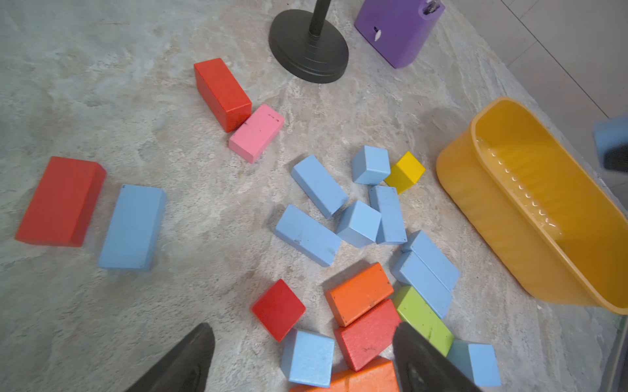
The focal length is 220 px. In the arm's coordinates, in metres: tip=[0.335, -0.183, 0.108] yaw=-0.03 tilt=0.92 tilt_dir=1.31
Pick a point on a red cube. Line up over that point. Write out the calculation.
Red cube: pixel (278, 309)
Spot straight below the gripper: (278, 321)
Offset right in the picture ≈ 0.000 m
Offset up in the picture ≈ 0.007 m
Picture right, in the arm's axes = (cos(yaw), sin(yaw)) = (cos(-0.03), sin(-0.03)) = (1.000, -0.030)
Picture up, in the arm's axes = (-sin(yaw), cos(yaw)) = (0.030, 1.000)
Move = offset right × picture right + offset up × picture up = 0.000 × (1.000, -0.030) + 0.007 × (0.030, 1.000) = (0.000, 0.007) m
Target = tip + move = (0.335, -0.183) + (0.000, 0.007) = (0.335, -0.176) m
Length of the move = √(0.000² + 0.007²) = 0.007 m
Already lined up (within 0.02 m)? 0.007 < 0.02, so yes
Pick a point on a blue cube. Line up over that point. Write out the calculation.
Blue cube: pixel (308, 356)
Spot straight below the gripper: (278, 321)
Offset right in the picture ≈ 0.022 m
Offset up in the picture ≈ -0.021 m
Picture right, in the arm's axes = (cos(yaw), sin(yaw)) = (cos(-0.03), sin(-0.03)) = (1.000, -0.030)
Picture up, in the arm's axes = (-sin(yaw), cos(yaw)) = (0.030, 1.000)
Move = offset right × picture right + offset up × picture up = 0.022 × (1.000, -0.030) + (-0.021) × (0.030, 1.000) = (0.021, -0.022) m
Target = tip + move = (0.335, -0.183) + (0.021, -0.022) = (0.356, -0.205) m
Length of the move = √(0.021² + (-0.022)²) = 0.030 m
Already lined up (within 0.02 m)? 0.030 ≥ 0.02, so no
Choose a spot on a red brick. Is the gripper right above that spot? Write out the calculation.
Red brick: pixel (61, 200)
Spot straight below the gripper: (278, 321)
Offset right in the picture ≈ -0.153 m
Offset up in the picture ≈ 0.072 m
Picture right, in the arm's axes = (cos(yaw), sin(yaw)) = (cos(-0.03), sin(-0.03)) = (1.000, -0.030)
Picture up, in the arm's axes = (-sin(yaw), cos(yaw)) = (0.030, 1.000)
Move = offset right × picture right + offset up × picture up = -0.153 × (1.000, -0.030) + 0.072 × (0.030, 1.000) = (-0.151, 0.077) m
Target = tip + move = (0.335, -0.183) + (-0.151, 0.077) = (0.184, -0.106) m
Length of the move = √((-0.151)² + 0.077²) = 0.169 m
Lined up (within 0.02 m)? 0.169 ≥ 0.02, so no
